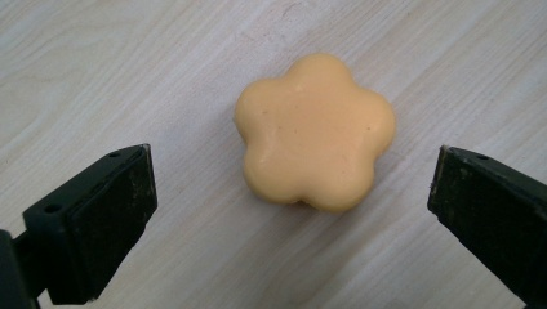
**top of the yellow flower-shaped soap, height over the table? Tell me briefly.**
It reaches 1.4 inches.

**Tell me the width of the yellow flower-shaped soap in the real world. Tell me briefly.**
Just about 2.2 inches.

